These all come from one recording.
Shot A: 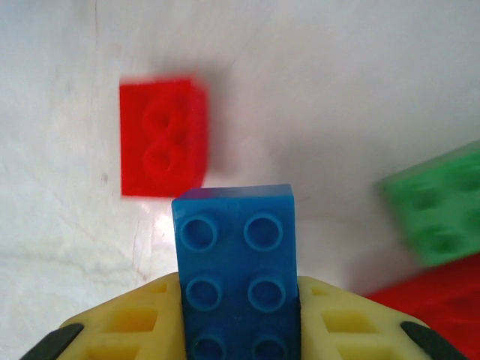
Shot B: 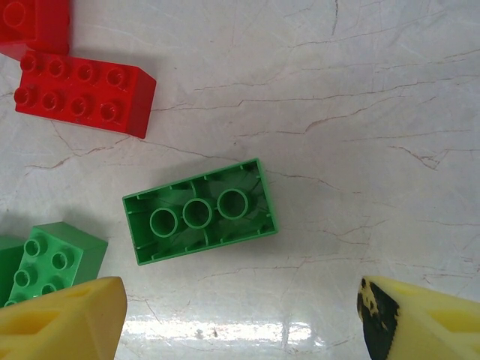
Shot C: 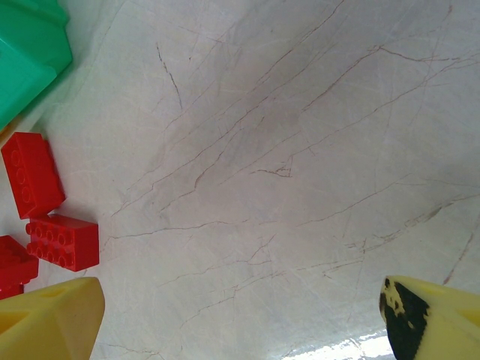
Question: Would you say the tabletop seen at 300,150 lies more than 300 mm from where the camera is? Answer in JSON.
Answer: {"value": false}

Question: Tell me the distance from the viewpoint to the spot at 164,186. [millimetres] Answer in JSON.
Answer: {"value_mm": 183}

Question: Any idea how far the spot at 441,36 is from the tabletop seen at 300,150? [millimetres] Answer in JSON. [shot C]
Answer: {"value_mm": 66}

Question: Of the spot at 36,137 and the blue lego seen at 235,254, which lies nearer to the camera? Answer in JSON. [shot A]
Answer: {"value": "blue lego seen at 235,254"}

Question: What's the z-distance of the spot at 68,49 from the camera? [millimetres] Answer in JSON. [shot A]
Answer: {"value_mm": 147}

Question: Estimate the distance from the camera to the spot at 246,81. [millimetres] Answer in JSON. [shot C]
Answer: {"value_mm": 148}

